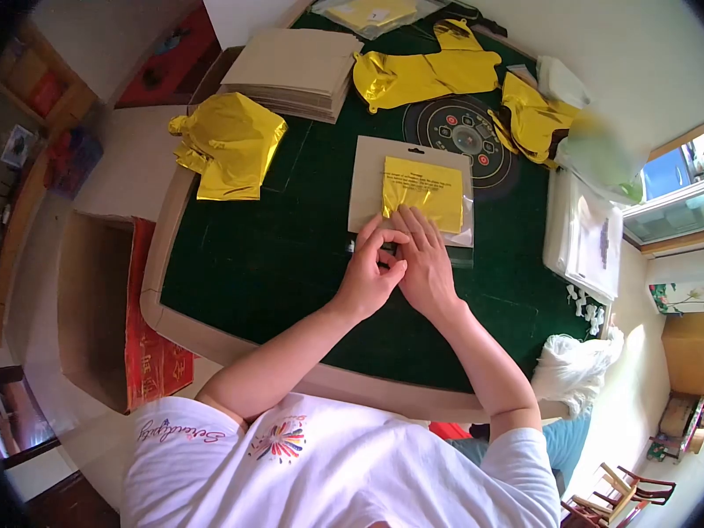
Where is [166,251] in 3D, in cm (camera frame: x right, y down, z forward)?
(-29.4, -1.9, 35.3)

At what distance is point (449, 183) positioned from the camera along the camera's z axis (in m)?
0.393

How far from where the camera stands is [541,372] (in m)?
0.349

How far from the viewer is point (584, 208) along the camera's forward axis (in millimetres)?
377

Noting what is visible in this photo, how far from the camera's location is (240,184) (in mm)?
350

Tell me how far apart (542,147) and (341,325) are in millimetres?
517

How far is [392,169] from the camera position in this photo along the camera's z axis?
1.292ft

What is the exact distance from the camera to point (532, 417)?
0.282 metres

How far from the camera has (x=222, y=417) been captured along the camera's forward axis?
0.748 feet

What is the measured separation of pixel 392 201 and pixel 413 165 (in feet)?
0.241

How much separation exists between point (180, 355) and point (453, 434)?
0.937 metres

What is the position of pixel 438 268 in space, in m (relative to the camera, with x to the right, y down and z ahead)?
(0.115, 0.007, 0.347)

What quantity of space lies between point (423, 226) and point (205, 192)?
31.6cm

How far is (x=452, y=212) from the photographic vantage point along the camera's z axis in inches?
15.31

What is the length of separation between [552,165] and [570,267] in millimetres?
228

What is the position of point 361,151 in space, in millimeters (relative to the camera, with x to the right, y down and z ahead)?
(14, -175, 397)

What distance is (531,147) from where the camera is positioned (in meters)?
0.414
